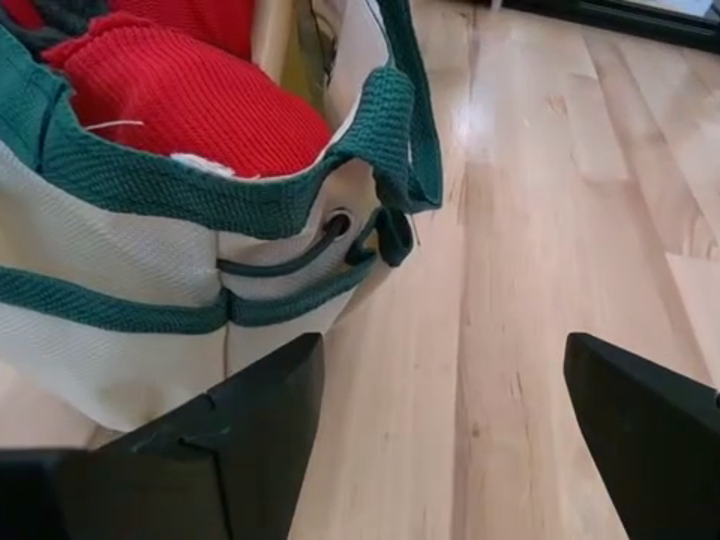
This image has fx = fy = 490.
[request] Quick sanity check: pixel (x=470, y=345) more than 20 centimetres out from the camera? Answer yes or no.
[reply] yes
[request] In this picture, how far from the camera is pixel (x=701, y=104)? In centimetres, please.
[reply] around 48.0 centimetres
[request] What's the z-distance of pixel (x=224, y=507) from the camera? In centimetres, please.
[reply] around 6.3 centimetres
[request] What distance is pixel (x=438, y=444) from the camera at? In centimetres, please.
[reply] around 20.7 centimetres
